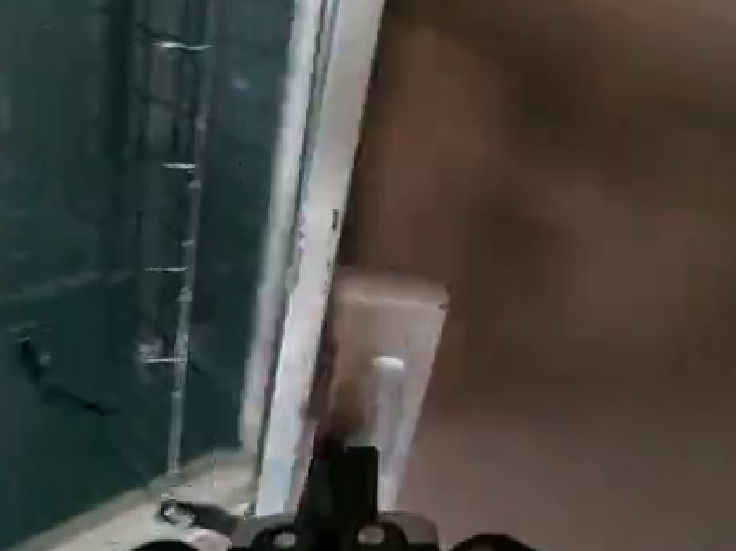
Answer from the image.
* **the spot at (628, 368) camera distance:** 24.2 cm
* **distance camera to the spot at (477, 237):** 27.3 cm
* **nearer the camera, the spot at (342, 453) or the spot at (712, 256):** the spot at (342, 453)
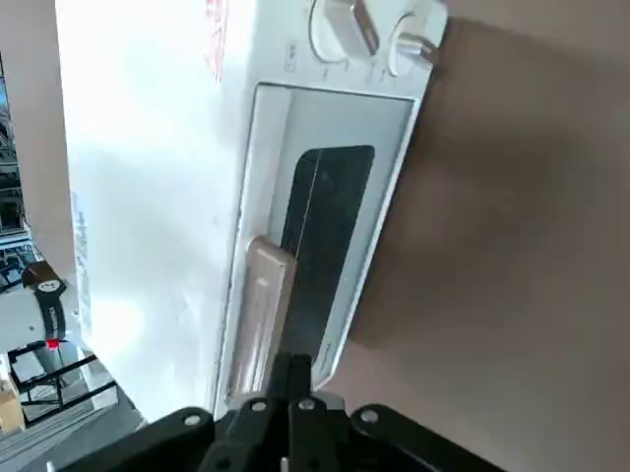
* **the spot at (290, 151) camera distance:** 20.8 cm
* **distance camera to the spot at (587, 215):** 26.2 cm
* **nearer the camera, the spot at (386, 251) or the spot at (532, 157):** the spot at (532, 157)
